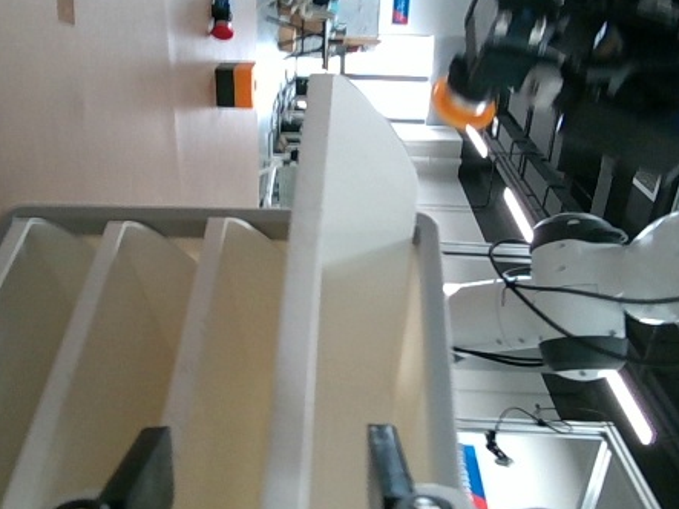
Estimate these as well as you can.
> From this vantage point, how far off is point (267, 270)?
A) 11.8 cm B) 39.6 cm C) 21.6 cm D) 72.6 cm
B
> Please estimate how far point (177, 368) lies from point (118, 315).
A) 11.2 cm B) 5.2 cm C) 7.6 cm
C
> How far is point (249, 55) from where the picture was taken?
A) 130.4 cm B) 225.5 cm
A
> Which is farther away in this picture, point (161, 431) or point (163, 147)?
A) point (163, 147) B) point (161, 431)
A
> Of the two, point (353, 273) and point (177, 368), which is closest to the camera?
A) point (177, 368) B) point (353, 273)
A
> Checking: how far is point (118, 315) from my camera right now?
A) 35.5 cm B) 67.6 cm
A
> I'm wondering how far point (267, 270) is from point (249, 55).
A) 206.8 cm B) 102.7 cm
B
